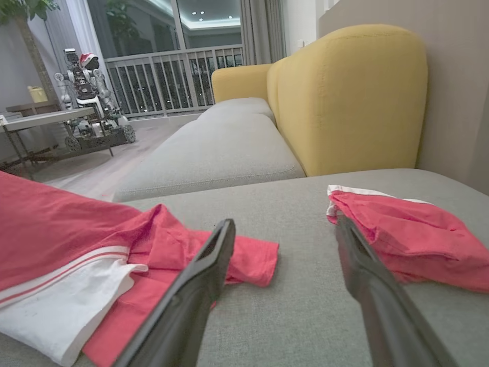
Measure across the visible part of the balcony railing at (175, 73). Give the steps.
True size ~ 83.0 cm
Opposite edges: (173, 51), (179, 111)
Apparent size = sqrt((179 - 173)**2 + (111 - 51)**2) = 60 px
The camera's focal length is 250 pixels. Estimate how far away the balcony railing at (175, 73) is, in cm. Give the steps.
Depth = focal length * true size / apparent size = 250 * 83.0 / 60 = 345.8 cm
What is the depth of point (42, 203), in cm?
30.7
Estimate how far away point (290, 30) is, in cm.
280.2
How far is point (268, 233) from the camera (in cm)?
34.5
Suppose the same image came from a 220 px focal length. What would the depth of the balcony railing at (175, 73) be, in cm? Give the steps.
Depth = focal length * true size / apparent size = 220 * 83.0 / 60 = 304.3 cm
